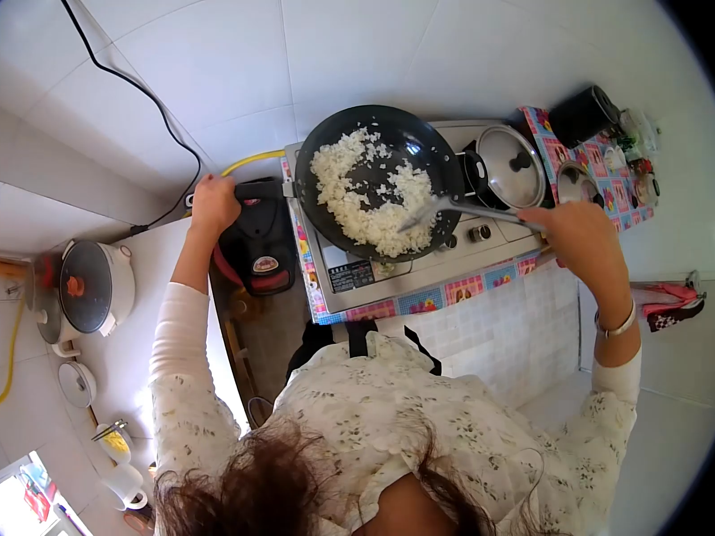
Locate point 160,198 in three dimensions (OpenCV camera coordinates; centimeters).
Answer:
(-55.4, -20.0, 61.8)

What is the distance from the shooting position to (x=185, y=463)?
15.8cm

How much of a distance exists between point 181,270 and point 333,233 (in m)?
0.289

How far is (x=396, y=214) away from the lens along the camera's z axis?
546 mm

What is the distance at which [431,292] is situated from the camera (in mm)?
779

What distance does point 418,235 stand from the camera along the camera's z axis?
1.745 ft

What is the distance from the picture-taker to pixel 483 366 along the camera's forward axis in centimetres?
144.1

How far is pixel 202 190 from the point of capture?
374 millimetres

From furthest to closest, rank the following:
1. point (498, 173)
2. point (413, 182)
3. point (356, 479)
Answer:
point (498, 173), point (413, 182), point (356, 479)

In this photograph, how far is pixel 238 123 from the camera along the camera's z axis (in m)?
0.694

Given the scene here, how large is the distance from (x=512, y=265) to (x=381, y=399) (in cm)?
76.7

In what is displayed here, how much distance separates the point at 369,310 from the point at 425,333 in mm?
785

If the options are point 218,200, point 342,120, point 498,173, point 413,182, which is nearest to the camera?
point 218,200

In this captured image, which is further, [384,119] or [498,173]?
[498,173]

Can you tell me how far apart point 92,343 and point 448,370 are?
1630 millimetres

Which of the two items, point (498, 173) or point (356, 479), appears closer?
point (356, 479)

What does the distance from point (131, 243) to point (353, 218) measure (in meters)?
0.601

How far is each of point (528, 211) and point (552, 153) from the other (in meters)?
0.649

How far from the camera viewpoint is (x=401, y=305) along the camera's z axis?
0.759m

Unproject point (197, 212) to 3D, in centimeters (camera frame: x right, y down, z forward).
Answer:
(-24.5, -8.7, 37.0)

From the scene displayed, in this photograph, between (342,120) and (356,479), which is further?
(342,120)

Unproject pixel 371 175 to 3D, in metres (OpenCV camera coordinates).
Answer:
(0.032, -0.200, 0.574)

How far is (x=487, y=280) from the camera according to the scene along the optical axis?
0.804 m
